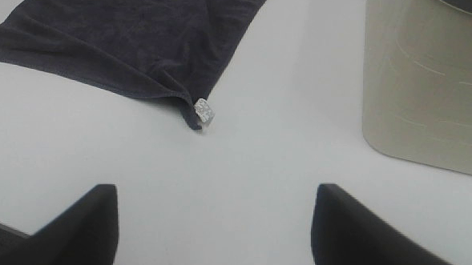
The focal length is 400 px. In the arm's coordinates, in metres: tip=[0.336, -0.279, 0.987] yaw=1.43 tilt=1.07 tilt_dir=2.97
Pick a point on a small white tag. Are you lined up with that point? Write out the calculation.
Small white tag: pixel (203, 110)
Where the gripper would land if it went straight down: below the image
Offset right in the image: about 0.006 m
Offset up in the image: about 0.241 m
Image right, in the arm's axes = (cos(yaw), sin(yaw)) = (cos(1.43), sin(1.43)) = (0.140, 0.990)
Image up, in the arm's axes = (-sin(yaw), cos(yaw)) = (-0.990, 0.140)
Move = offset right * image right + offset up * image up = 0.006 * (0.140, 0.990) + 0.241 * (-0.990, 0.140) = (-0.238, 0.040) m
Goal = tip + move = (0.336, -0.279) + (-0.238, 0.040) = (0.098, -0.239) m
Distance to move = sqrt((-0.238)^2 + 0.040^2) = 0.241 m
Lined up (within 0.02 m)? 0.241 >= 0.02, so no
